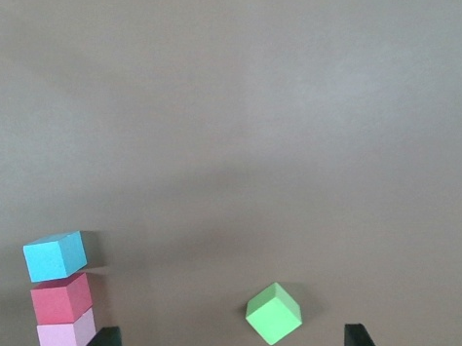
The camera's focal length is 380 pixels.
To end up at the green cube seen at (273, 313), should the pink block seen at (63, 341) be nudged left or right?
right
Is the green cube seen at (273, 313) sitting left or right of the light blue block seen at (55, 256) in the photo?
right
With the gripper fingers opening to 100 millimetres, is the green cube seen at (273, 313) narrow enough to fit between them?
yep
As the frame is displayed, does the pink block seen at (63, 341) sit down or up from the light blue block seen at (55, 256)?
down
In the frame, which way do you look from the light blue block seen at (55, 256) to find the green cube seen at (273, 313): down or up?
down
